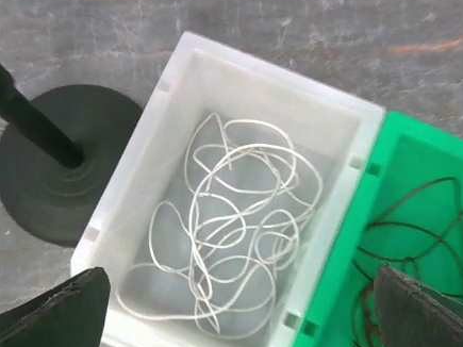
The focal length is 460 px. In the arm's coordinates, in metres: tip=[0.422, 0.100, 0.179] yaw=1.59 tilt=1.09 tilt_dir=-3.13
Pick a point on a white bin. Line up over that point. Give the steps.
White bin: at (218, 81)
Going straight down, the gripper lands at: (240, 299)
Offset right in the image: about -0.012 m
Offset up in the image: about 0.124 m
Image right, in the arm's axes = (cos(yaw), sin(yaw)) = (cos(1.59), sin(1.59)) = (-0.019, 1.000)
Image up, in the arm's axes = (-sin(yaw), cos(yaw)) = (-1.000, -0.019)
Move = offset right * image right + offset up * image up = -0.012 * (-0.019, 1.000) + 0.124 * (-1.000, -0.019) = (-0.124, -0.014) m
Target = tip + move = (0.422, 0.100) + (-0.124, -0.014) = (0.298, 0.086) m
Distance to move = sqrt((-0.124)^2 + (-0.014)^2) = 0.125 m
Lined up before moving (within 0.02 m)? 0.125 >= 0.02, so no
